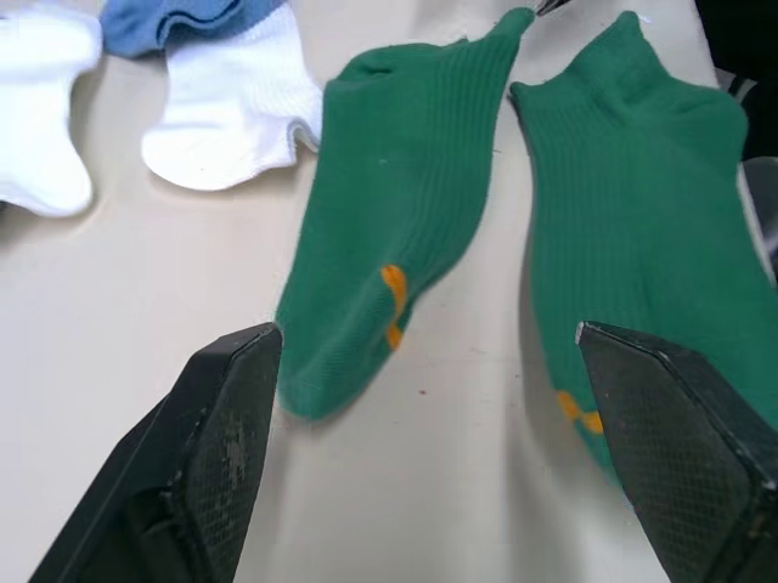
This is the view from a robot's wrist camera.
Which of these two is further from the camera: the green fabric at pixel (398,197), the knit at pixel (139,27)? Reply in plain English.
My answer is the knit.
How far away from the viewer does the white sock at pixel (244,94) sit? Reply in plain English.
24.9 cm, roughly.
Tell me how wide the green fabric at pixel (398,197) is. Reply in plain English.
7.0 cm or so.
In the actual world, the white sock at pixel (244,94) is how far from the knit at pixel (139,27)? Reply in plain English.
About 10.0 cm apart.
